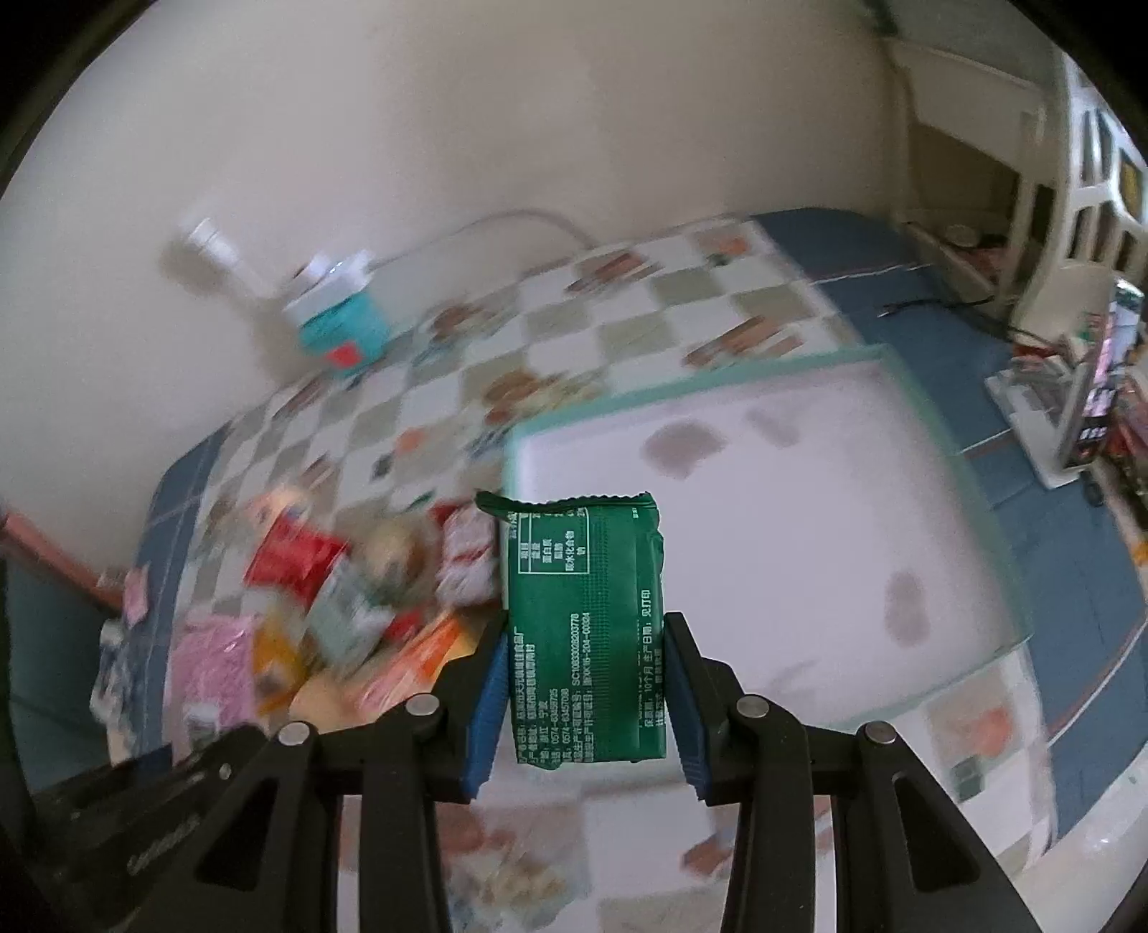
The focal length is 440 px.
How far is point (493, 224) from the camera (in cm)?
42.2
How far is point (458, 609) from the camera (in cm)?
25.6
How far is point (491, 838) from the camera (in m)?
0.197
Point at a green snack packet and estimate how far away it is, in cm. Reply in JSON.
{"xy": [583, 562], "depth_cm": 10.9}
